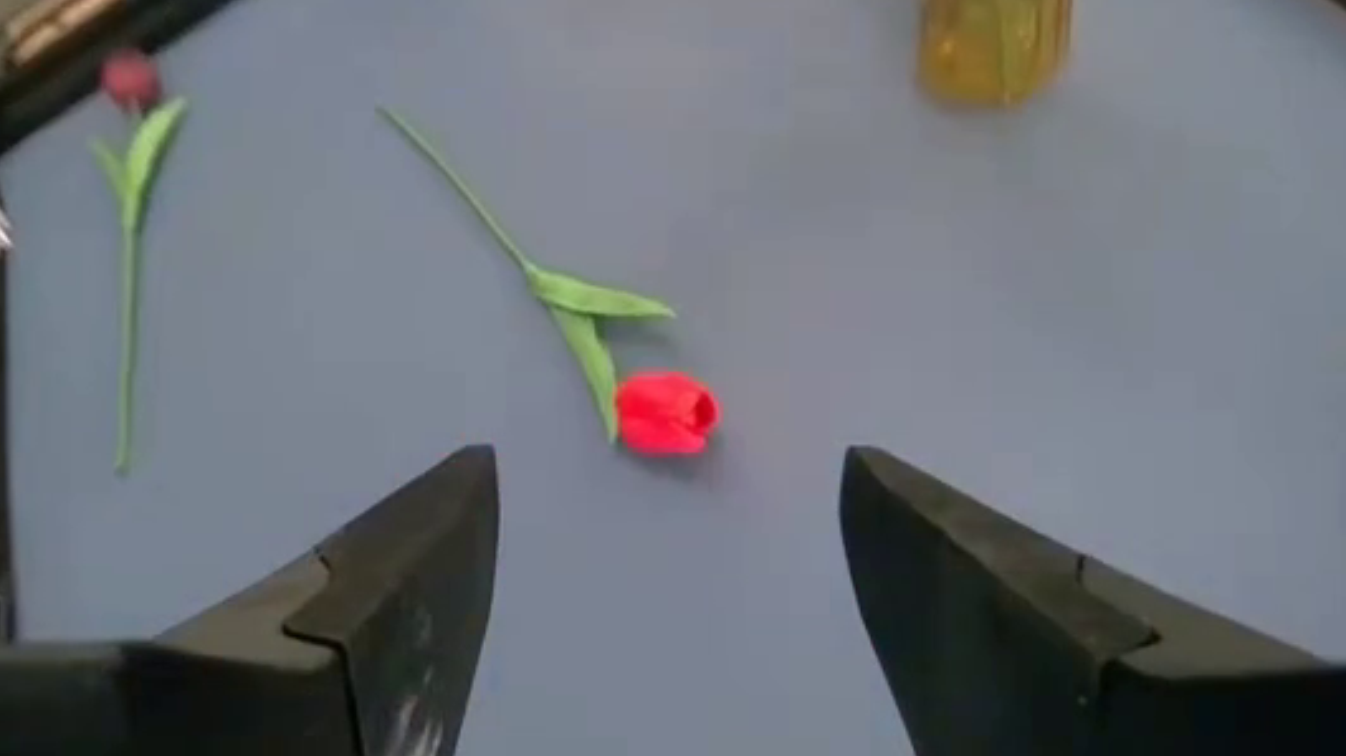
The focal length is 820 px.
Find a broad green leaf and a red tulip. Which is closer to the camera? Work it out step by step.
Broad green leaf: at (562, 289), depth ≈ 41.1 cm
Red tulip: at (669, 408), depth ≈ 33.8 cm
Depths: 33.8 < 41.1
Answer: red tulip
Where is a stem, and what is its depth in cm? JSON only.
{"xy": [421, 142], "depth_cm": 50.5}
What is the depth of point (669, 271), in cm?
40.6
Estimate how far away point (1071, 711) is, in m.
0.061
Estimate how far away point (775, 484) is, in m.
0.344
